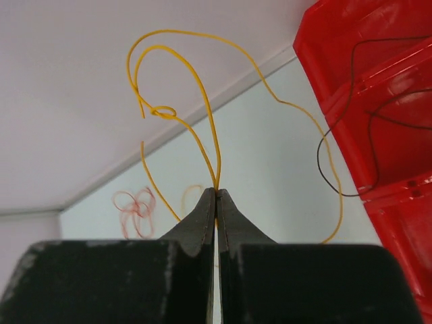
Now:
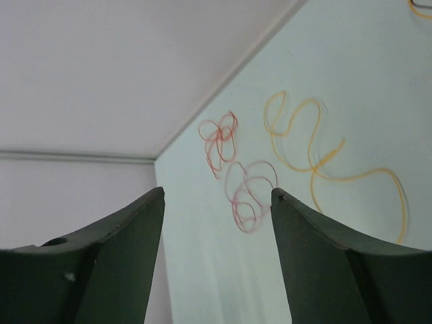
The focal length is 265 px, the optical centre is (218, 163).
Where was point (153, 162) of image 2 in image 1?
[58, 213]
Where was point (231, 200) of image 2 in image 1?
hidden
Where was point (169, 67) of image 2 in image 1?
[80, 146]
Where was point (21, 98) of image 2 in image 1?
out of view
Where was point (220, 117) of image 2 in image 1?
[137, 191]
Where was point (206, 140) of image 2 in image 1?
[121, 210]
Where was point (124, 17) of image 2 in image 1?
[24, 113]
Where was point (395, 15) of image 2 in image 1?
[294, 154]
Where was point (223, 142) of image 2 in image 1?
[140, 217]
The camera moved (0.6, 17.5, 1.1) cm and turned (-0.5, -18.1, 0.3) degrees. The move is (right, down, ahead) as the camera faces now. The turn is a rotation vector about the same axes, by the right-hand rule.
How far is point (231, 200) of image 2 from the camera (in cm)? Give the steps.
Match in image 1: hidden, so can't triangulate
Depth by eye ≈ 61.4 cm
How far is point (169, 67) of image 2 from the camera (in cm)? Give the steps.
Match in image 1: (80, 146)
Lens distortion: small
Without the rotation = (80, 146) rotated by (0.5, 18.1, -0.3) degrees = (174, 146)
Disparity in y = 146 - 67 = 79 px
Pixels from centre = 146 - 163 = -17 px
Depth = (focal length × move down - pixels from centre × move ahead) / disparity = (265 × 17.5 - (-17) × 1.1) / 79 = (4637.5 - (-18.7)) / 79 = 4656.2 / 79 = 58.9 cm
